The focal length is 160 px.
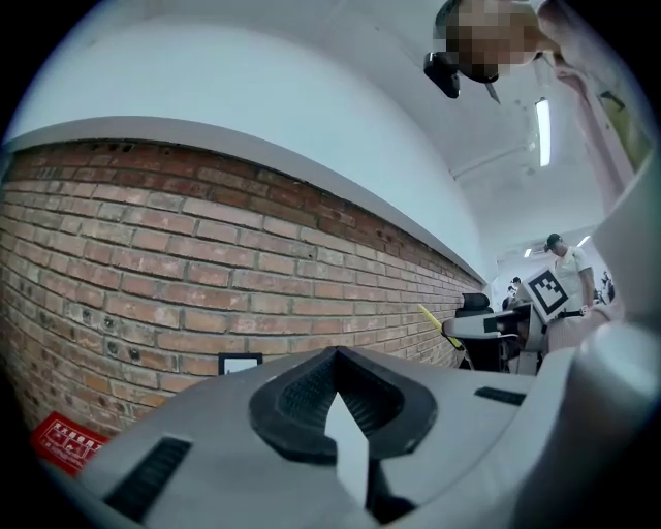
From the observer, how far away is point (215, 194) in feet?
1.21

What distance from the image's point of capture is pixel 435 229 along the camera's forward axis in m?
0.81

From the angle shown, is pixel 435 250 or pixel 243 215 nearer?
pixel 243 215

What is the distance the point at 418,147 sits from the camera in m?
1.05

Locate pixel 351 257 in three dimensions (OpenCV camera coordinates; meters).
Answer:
(0.076, -0.031, 0.600)

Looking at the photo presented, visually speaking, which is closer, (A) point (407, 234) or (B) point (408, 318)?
(B) point (408, 318)

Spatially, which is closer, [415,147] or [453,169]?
[415,147]

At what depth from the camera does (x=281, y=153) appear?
37.1 centimetres

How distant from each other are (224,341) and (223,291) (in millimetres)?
129

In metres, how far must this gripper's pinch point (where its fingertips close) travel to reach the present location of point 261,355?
0.37

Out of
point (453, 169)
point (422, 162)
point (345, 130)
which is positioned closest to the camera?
point (345, 130)

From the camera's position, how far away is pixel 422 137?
4.199 ft

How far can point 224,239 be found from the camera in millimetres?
373

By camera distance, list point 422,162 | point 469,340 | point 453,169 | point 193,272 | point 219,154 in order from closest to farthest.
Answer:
point 469,340 → point 193,272 → point 219,154 → point 422,162 → point 453,169

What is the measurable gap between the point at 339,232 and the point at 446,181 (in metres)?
1.64

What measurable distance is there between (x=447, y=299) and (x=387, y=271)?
2.696 feet

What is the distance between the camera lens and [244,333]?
1.183ft

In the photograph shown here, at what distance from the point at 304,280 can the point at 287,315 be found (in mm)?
118

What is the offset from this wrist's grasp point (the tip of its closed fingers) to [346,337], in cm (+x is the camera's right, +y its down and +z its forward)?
(4.3, 20.2, 41.5)

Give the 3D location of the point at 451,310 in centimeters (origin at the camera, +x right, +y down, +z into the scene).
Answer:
(102.7, 38.4, 111.9)

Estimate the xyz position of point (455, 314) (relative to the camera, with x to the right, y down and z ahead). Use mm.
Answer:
(1118, 442, 1157)

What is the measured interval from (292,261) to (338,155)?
1.264 ft

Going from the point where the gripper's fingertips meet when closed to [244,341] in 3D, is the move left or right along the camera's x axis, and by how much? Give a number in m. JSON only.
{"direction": "left", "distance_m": 0.240}

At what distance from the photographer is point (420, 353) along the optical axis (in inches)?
30.23

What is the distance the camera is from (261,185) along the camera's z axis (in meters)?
0.45

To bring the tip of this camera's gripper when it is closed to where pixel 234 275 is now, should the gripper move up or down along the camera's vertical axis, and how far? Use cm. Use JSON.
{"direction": "up", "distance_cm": 2.8}

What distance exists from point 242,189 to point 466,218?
2336 mm
